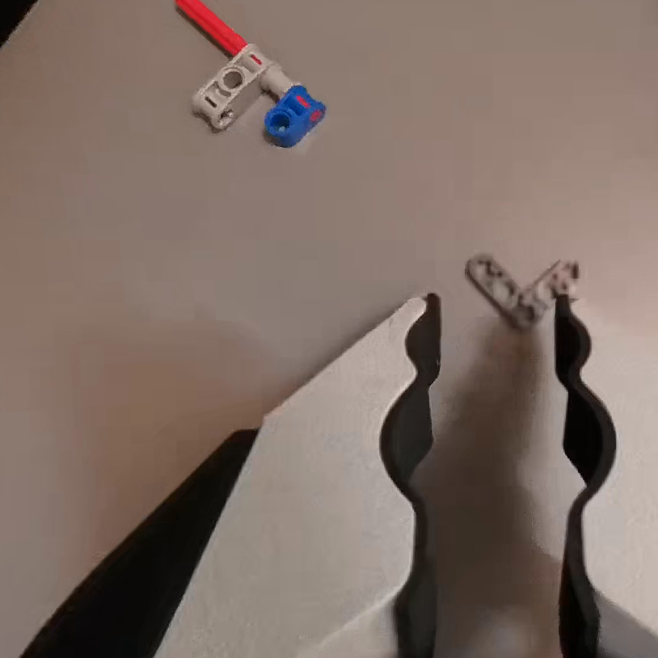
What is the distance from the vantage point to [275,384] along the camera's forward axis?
0.176 meters

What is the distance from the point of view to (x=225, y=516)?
3.32 inches

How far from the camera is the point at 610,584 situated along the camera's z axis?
0.064 meters

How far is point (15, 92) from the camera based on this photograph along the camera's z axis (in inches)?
7.87

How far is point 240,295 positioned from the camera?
18.1cm

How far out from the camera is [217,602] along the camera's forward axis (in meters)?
0.073

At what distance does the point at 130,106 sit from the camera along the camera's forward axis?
194 millimetres
